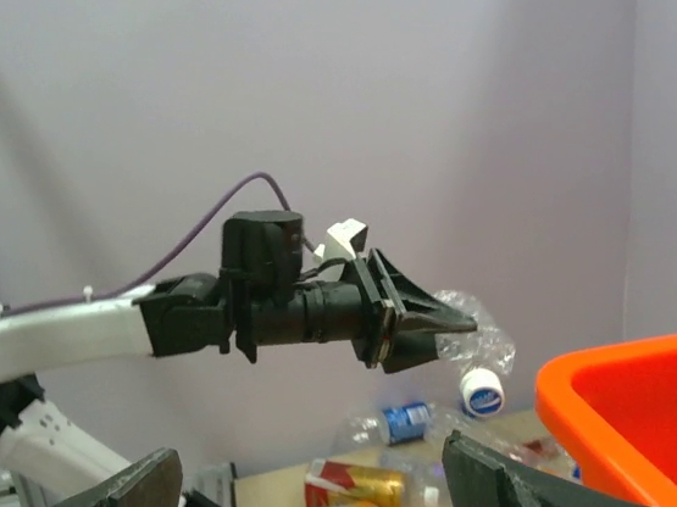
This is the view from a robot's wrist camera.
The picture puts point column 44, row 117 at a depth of 24.4 inches.
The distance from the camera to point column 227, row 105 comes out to 25.8 inches.
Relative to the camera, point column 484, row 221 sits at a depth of 30.6 inches.
